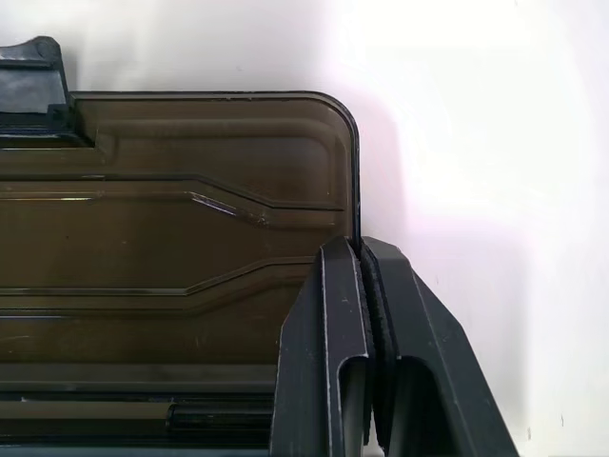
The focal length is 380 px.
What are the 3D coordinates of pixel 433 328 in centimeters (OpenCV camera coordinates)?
(2.2, 1.7, 6.2)

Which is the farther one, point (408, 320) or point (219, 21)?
point (219, 21)

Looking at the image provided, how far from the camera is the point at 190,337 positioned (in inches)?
3.87

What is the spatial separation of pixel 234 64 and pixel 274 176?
1.66 inches

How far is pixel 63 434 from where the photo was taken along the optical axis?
0.084 meters

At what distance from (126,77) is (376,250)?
97 millimetres

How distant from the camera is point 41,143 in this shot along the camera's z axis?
10.4cm

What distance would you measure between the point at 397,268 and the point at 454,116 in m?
0.065

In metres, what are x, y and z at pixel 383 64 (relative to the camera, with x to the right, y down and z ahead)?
(0.027, -0.052, 0.117)

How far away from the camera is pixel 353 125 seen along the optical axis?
4.19 inches

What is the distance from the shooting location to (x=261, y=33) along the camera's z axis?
120 mm

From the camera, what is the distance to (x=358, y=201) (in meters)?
0.102

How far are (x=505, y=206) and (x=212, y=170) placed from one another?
0.086 metres

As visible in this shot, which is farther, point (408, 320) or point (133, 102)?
point (133, 102)

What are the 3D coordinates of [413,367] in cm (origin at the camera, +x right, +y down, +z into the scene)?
(1.8, 2.2, 5.8)

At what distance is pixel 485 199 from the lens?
11.0 cm

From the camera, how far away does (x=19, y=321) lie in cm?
10.2

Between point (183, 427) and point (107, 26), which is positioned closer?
point (183, 427)

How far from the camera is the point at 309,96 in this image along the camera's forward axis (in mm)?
107

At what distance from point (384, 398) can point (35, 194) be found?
10.5 centimetres

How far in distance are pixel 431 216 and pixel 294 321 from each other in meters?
0.063
